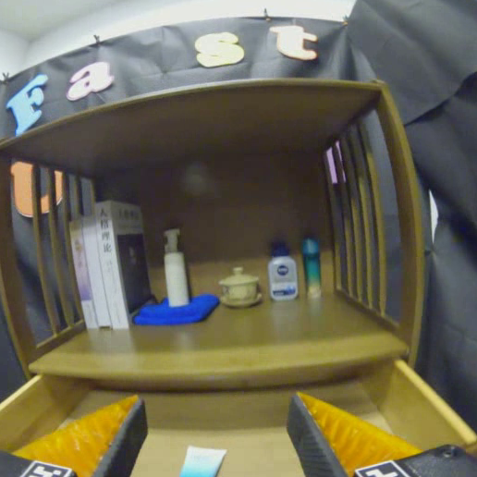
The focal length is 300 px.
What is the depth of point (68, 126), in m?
0.305
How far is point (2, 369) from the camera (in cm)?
97.3
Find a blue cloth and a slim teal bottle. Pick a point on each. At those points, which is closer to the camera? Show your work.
Blue cloth: pixel (159, 314), depth: about 54.9 cm
Slim teal bottle: pixel (311, 250), depth: about 60.6 cm
Depths: 54.9 < 60.6
Closer: blue cloth
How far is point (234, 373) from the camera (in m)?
0.332
